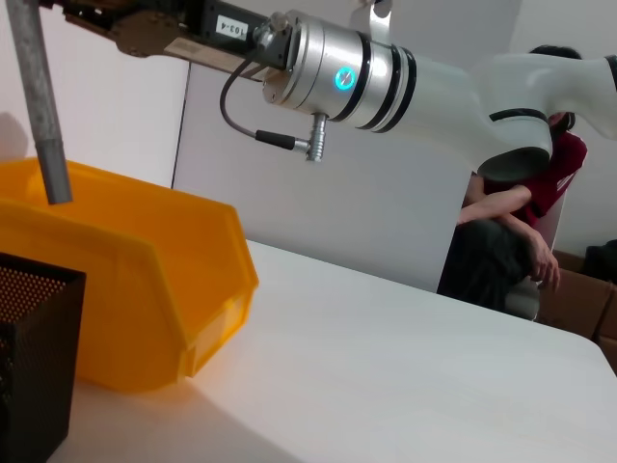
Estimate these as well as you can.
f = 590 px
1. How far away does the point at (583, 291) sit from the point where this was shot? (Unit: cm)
249.8 centimetres
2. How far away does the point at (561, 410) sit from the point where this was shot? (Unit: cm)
53.3 centimetres
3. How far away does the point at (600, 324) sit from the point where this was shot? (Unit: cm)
251.7 centimetres
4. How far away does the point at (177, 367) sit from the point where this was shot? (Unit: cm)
38.6 centimetres
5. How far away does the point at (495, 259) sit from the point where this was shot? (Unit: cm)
179.4 centimetres
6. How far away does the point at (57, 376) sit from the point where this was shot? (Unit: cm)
33.2 centimetres
